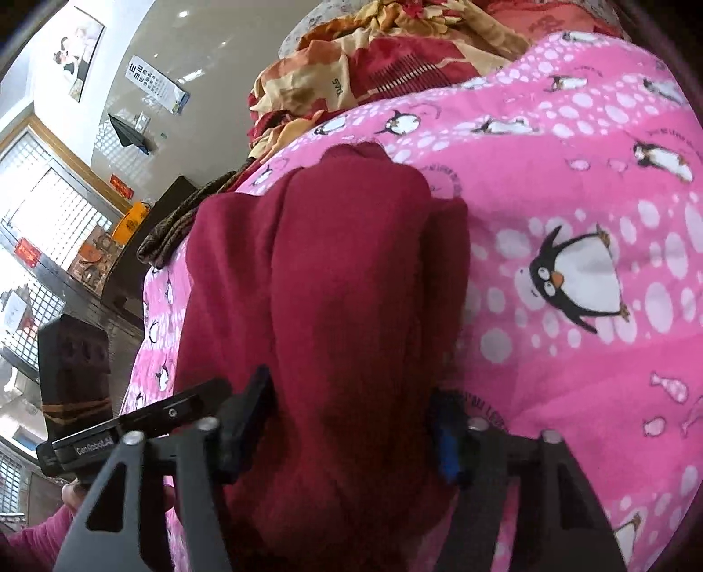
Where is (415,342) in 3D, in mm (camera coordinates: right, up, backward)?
(27, -15, -92)

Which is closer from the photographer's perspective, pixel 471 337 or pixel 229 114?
pixel 471 337

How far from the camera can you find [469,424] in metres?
0.074

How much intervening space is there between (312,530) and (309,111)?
2.093 feet

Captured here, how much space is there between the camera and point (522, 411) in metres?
0.084

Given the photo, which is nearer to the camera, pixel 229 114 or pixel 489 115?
pixel 489 115

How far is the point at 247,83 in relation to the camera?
0.890 metres

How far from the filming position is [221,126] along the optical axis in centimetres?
111.9

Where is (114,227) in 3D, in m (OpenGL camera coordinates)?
(-1.972, 0.645, -1.682)

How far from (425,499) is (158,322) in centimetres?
49.5

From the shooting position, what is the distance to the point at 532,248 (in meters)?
0.100

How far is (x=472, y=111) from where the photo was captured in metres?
0.174

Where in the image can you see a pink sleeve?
[31, 541]

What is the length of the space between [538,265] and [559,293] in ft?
0.053

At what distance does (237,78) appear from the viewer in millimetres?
868

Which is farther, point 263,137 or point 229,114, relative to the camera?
point 229,114

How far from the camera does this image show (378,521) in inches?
3.17

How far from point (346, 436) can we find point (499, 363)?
0.068m
